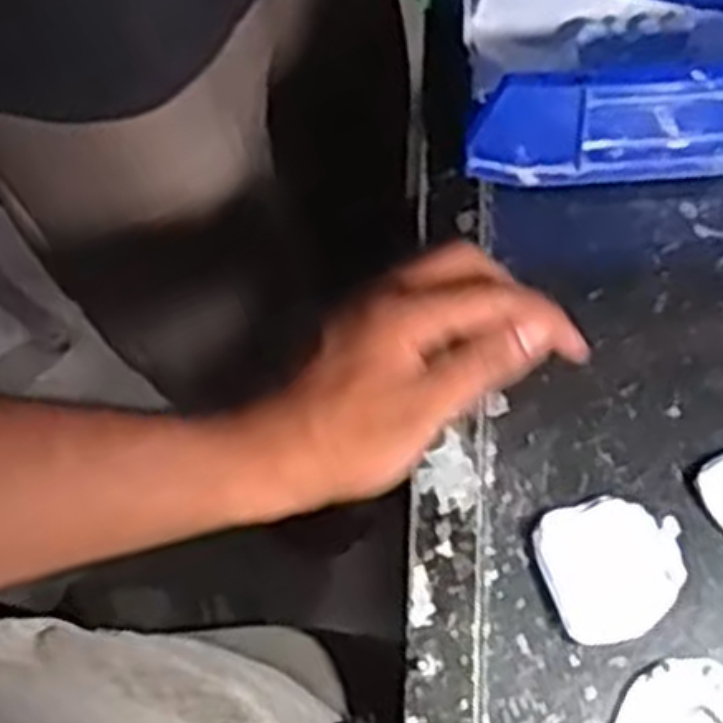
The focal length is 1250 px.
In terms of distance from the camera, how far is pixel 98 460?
46.2 cm

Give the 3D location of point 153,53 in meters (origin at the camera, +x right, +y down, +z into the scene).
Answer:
(-0.099, -0.148, 0.633)

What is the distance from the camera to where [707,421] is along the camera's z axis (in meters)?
0.562

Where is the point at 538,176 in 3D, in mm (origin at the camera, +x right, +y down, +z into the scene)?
(87, -89, 608)

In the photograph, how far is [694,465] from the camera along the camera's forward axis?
1.820ft

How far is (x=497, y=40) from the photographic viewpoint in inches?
23.78

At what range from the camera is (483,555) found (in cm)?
55.7

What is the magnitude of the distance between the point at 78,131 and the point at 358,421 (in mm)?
251

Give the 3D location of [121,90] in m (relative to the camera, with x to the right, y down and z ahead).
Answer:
(-0.115, -0.132, 0.641)

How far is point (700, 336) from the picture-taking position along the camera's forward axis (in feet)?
1.896

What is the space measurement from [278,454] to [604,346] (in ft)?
0.589

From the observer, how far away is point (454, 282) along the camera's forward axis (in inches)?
20.25

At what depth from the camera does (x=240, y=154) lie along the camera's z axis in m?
0.734

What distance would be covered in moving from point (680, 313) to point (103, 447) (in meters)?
0.277

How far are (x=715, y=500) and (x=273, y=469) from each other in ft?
0.647

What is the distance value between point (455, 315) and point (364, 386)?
47 millimetres

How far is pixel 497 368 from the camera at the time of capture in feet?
1.641
